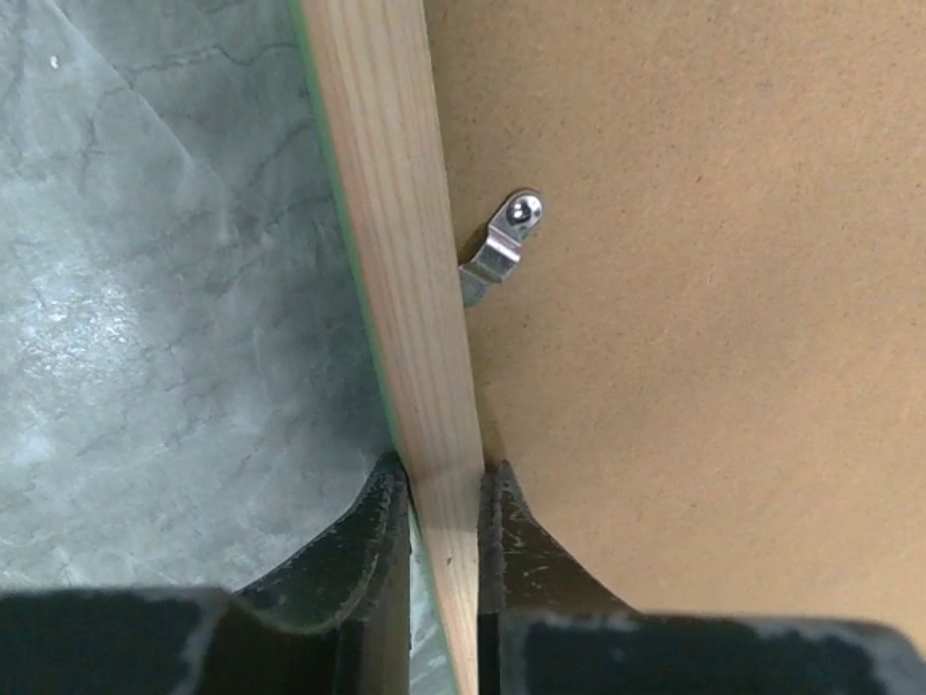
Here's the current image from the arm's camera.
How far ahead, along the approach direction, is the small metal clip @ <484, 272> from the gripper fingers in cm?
approx. 1.2 centimeters

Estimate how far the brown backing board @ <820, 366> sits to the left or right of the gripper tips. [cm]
8.8 centimeters to the right

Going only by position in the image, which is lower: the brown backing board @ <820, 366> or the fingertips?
the fingertips

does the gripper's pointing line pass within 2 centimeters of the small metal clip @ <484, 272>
nope

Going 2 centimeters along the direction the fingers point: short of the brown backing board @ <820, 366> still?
yep

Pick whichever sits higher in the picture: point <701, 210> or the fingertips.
point <701, 210>

